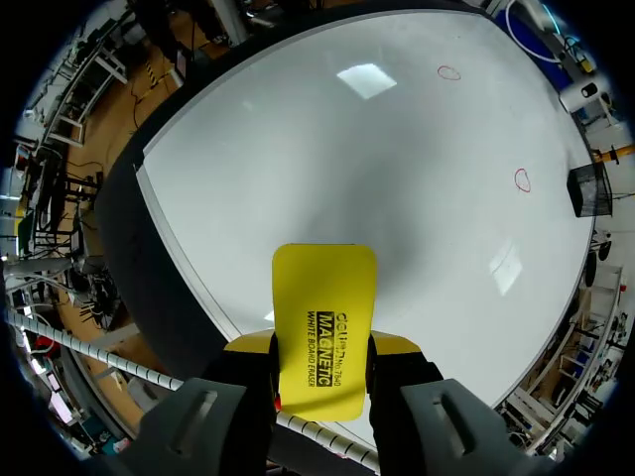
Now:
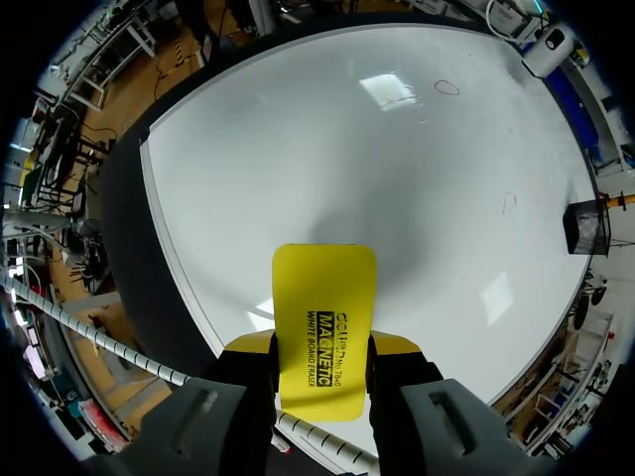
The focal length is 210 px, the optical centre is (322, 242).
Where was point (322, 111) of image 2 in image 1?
[320, 111]
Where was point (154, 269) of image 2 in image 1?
[172, 290]
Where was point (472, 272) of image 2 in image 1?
[480, 248]
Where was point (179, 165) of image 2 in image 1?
[181, 182]
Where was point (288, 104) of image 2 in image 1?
[284, 108]
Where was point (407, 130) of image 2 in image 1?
[403, 121]
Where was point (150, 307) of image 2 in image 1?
[173, 329]
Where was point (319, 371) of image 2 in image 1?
moved
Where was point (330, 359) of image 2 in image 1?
moved
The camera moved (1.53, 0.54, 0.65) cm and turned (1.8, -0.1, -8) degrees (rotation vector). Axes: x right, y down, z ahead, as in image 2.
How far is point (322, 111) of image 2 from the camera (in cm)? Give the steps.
In image 1: (320, 111)
Lens distortion: too large to triangulate
Estimated depth ≈ 17.3 cm
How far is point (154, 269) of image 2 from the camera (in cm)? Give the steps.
In image 1: (172, 290)
Lens distortion: too large to triangulate
Estimated depth ≈ 17.3 cm
